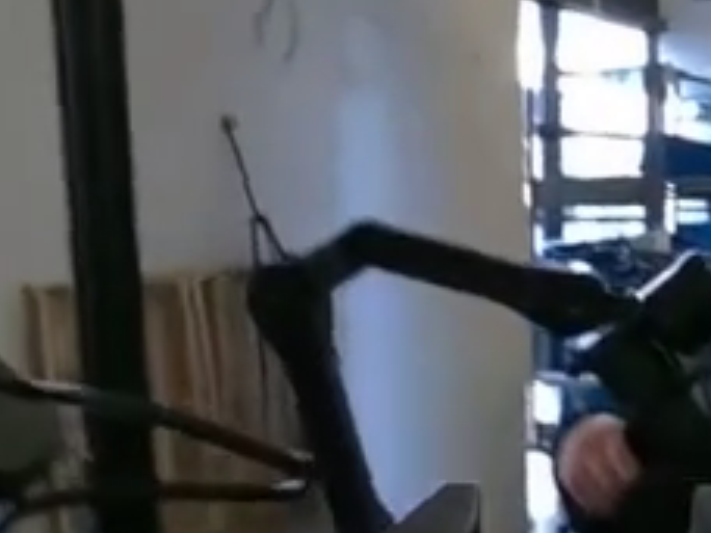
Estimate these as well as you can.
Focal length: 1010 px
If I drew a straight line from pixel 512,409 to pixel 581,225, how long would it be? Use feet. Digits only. 4.7
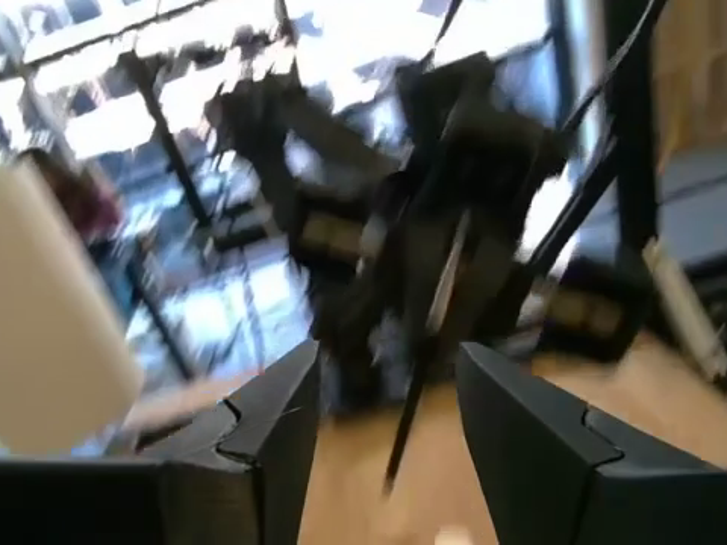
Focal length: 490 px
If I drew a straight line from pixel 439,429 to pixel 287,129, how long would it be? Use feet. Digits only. 1.2
